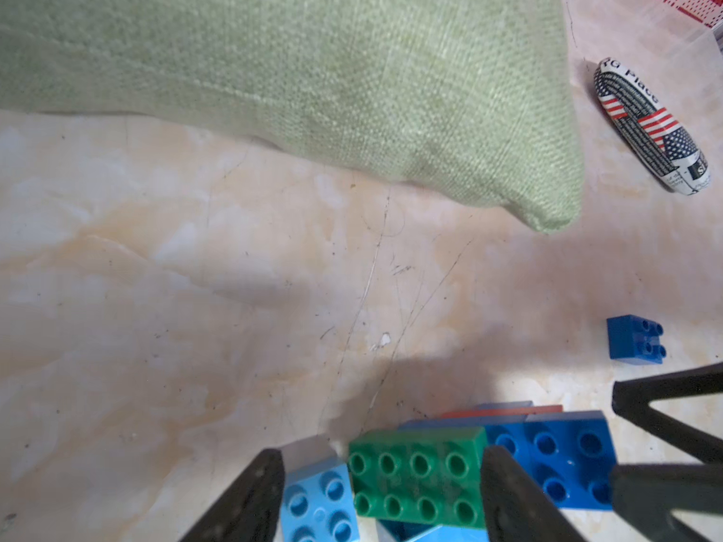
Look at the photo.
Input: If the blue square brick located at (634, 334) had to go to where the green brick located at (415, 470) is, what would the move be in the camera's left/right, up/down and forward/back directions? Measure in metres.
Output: left: 0.177 m, down: 0.037 m and back: 0.109 m
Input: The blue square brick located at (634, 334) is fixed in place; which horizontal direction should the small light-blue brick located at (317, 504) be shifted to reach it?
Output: right
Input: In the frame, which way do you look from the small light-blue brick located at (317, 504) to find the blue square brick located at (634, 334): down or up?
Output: up
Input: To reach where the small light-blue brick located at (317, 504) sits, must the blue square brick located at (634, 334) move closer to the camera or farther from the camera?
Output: closer
